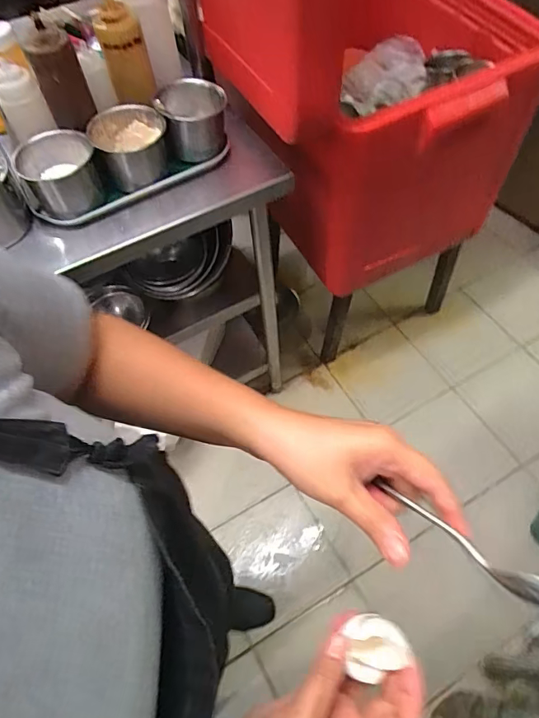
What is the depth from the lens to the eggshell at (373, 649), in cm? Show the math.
Edges: (344, 658), (415, 658)
True size parallel to the image plane: about 5.2 cm
Size in pixels = 415 - 344 = 71 px
Focal length: about 460 px
Depth = focal length * true size / size in pixels = 460 * 5.2 / 71 = 33.7 cm
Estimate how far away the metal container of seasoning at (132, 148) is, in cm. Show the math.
Edges: (127, 104), (127, 193)
True size parallel to the image plane: about 14.7 cm
Size in pixels = 193 - 104 = 89 px
Depth = focal length * true size / size in pixels = 460 * 14.7 / 89 = 76.0 cm
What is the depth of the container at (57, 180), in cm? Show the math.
Edges: (42, 133), (74, 219)
True size parallel to the image plane: about 14.8 cm
Size in pixels = sqrt((74 - 42)^2 + (219 - 133)^2) = 92 px
Depth = focal length * true size / size in pixels = 460 * 14.8 / 92 = 74.0 cm
